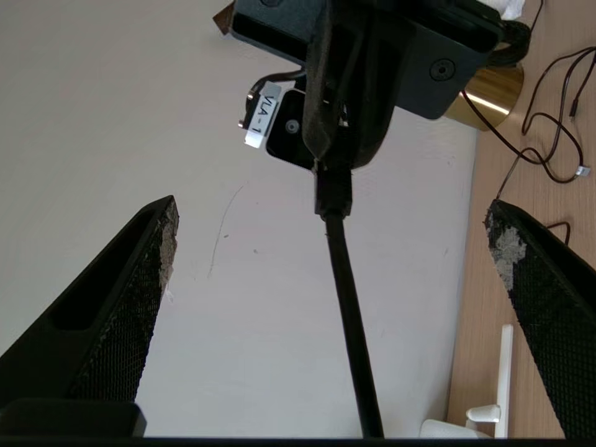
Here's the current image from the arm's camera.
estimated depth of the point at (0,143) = 21.3 inches
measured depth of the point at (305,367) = 21.1 inches
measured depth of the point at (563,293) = 2.5 inches
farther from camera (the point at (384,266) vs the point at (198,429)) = the point at (384,266)
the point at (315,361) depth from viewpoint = 21.3 inches
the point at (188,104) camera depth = 24.5 inches
